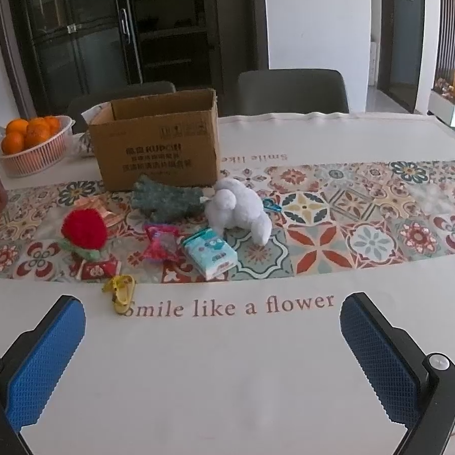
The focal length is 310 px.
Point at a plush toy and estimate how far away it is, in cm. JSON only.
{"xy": [236, 204], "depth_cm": 46.2}
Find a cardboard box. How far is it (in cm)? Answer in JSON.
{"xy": [163, 137], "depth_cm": 53.0}
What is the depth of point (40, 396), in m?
0.07
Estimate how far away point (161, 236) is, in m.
0.46
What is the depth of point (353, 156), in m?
0.65
